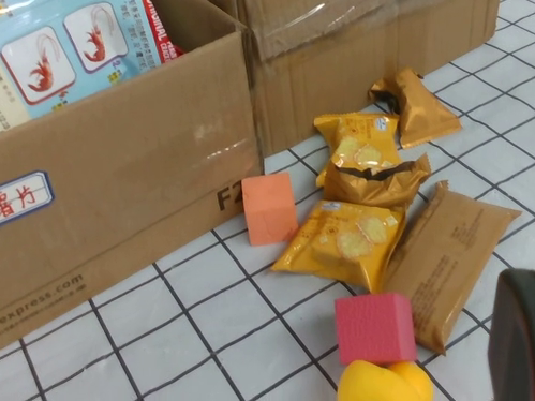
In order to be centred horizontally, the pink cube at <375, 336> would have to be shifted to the left.
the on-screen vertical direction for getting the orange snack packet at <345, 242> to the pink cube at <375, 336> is down
